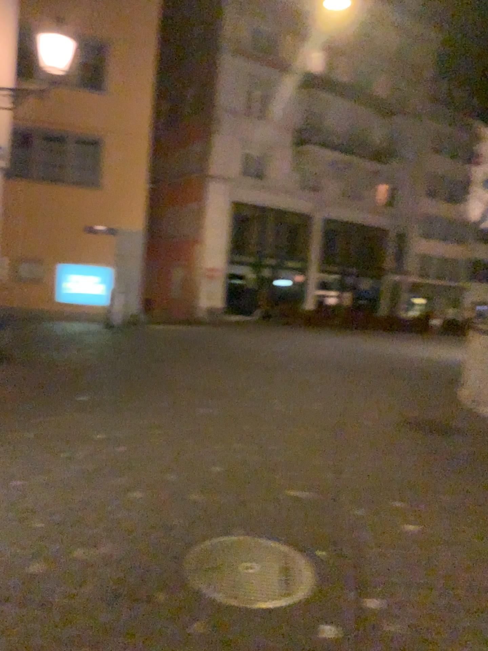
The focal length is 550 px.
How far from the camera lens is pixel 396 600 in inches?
111

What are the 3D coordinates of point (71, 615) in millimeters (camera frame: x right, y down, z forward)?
(-779, 1346, 2494)

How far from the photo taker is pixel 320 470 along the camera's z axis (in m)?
4.60

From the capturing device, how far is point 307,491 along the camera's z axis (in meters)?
4.18

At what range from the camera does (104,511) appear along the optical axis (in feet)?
11.6

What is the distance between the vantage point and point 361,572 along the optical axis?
121 inches

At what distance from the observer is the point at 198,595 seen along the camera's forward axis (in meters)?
2.74

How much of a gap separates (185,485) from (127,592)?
139cm

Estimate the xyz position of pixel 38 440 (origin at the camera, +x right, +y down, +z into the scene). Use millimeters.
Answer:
(-1775, 1053, 4766)

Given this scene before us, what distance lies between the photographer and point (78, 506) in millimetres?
3584

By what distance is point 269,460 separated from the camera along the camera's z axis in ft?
15.5

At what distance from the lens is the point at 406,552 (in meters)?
3.32

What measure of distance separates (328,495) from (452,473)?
4.34ft

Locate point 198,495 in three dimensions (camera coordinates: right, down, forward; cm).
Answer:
(-32, 127, 393)
